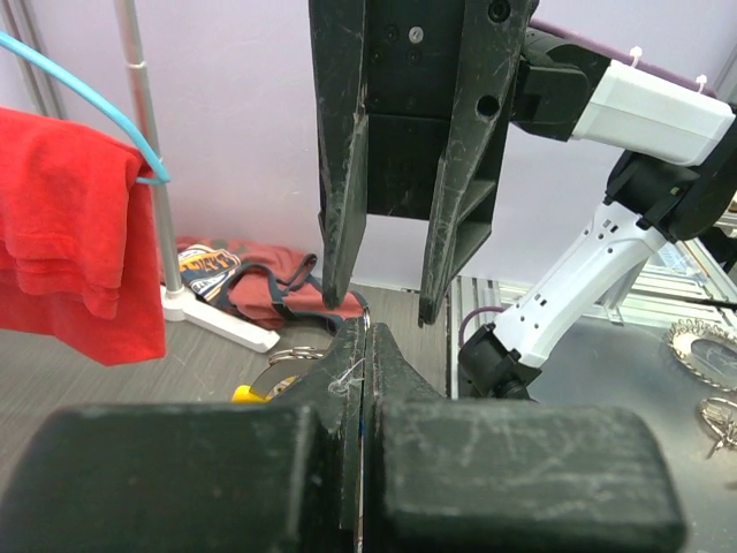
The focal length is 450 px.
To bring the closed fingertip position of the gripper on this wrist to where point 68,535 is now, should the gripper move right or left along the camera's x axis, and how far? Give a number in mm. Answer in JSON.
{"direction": "left", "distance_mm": 18}

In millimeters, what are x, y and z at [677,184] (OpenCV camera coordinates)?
(285, -86, 411)

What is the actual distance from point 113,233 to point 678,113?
46.1cm

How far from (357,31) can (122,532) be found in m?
0.171

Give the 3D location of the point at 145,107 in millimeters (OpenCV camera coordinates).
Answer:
(-261, -200, 524)

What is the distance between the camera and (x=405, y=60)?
17.6cm

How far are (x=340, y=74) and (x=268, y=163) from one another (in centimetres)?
63.9

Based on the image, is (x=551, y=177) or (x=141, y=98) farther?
(x=551, y=177)

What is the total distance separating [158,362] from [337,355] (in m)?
0.612

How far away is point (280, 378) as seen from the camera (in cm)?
63.3

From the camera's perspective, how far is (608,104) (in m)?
0.310

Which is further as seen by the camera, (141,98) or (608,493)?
(141,98)

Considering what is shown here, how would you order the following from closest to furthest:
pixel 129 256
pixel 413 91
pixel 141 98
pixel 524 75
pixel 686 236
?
pixel 413 91, pixel 524 75, pixel 129 256, pixel 686 236, pixel 141 98

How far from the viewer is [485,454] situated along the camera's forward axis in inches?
1.30

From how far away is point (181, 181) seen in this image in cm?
81.6

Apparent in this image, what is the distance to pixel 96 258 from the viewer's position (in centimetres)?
37.2

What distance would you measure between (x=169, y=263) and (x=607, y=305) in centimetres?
75.0

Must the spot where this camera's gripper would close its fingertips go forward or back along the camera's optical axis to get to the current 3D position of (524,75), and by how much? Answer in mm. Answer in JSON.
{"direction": "forward", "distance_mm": 101}

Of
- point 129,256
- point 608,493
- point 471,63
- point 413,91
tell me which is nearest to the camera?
point 608,493

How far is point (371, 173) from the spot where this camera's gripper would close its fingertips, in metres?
0.088

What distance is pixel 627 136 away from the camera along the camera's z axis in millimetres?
342

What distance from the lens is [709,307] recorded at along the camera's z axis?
854 mm

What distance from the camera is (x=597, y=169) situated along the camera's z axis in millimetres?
708

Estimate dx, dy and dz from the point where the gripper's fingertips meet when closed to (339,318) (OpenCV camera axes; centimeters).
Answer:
(-4.3, 4.5, 55.3)

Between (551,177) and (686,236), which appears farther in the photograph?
(551,177)

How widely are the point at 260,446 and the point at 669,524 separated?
1.14 inches

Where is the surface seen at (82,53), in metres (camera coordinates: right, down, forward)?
(-0.453, -0.357, 0.707)
